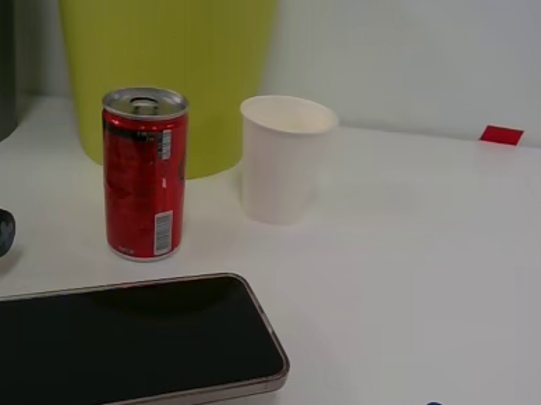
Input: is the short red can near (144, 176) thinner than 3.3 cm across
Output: No
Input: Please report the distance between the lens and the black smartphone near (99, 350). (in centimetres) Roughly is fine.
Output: Depth: 26 cm.
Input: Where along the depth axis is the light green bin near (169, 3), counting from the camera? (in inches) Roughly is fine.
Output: Approximately 15 in.
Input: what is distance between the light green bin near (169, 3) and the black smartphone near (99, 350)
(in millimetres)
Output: Just about 256 mm.
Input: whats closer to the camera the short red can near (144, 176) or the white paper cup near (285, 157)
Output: The short red can, I think.
